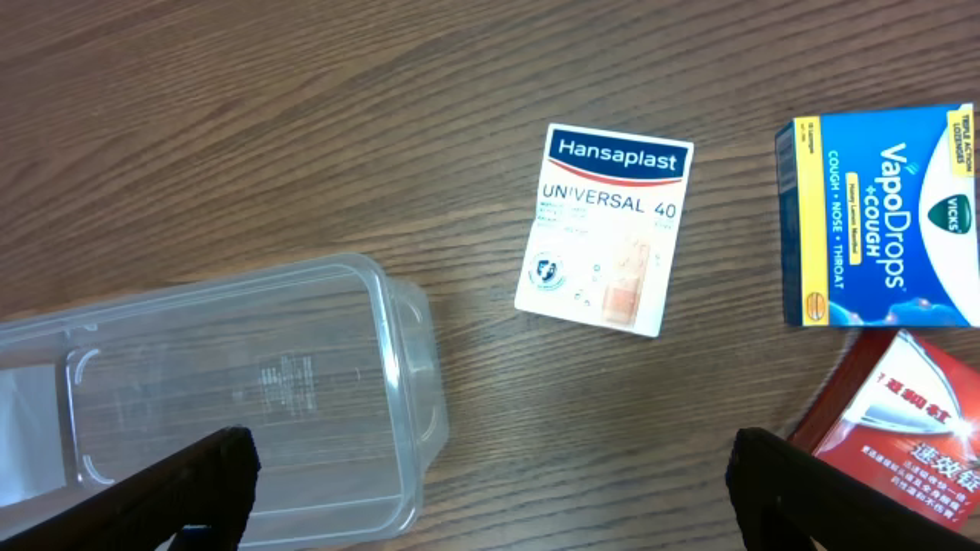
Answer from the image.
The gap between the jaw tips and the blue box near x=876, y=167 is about 270 millimeters.
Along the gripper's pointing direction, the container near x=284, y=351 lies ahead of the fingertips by 216 millimeters.
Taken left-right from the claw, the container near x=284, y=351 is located 140 millimeters left.
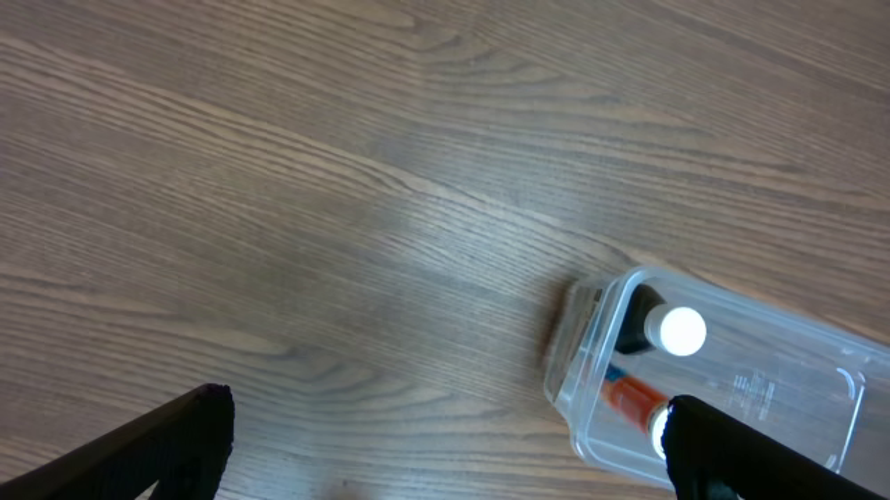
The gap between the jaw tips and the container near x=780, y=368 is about 437 millimeters.
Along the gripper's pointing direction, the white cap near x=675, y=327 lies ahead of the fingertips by 152 millimeters.
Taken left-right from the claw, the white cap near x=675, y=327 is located 137 millimeters right.
